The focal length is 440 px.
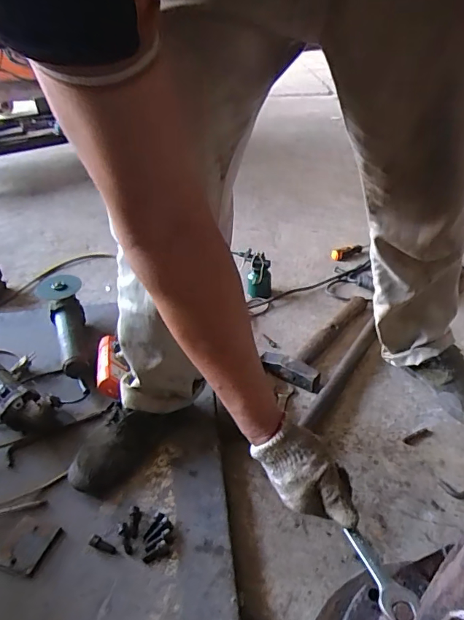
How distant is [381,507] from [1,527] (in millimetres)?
596

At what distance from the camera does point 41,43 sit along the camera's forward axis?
25.7 centimetres

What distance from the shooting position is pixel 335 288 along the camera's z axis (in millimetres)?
1179

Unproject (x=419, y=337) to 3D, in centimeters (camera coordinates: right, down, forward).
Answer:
(35.8, 5.9, 83.7)

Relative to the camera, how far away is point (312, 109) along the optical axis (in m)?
2.414

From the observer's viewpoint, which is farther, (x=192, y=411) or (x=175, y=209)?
(x=192, y=411)

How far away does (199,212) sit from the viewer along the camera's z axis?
0.402 metres

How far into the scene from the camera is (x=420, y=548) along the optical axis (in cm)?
62.5

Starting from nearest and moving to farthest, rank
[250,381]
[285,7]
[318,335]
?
[250,381] < [285,7] < [318,335]

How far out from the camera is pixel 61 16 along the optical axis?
254 millimetres

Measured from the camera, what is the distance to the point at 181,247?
15.09 inches

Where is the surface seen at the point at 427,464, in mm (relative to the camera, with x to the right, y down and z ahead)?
(343, 275, 741)

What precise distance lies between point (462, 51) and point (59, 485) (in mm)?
807

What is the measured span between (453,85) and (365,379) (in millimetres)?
546

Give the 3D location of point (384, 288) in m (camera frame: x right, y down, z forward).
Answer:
(0.262, -0.031, 0.766)

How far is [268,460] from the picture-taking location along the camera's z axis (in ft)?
1.476

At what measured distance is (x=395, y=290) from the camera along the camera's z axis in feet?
2.483

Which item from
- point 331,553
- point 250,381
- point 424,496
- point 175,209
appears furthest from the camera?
point 424,496

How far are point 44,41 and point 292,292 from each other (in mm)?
976

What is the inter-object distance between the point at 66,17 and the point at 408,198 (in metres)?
0.489

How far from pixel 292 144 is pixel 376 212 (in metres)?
1.561

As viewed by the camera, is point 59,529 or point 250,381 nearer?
point 250,381

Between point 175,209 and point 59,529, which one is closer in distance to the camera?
point 175,209
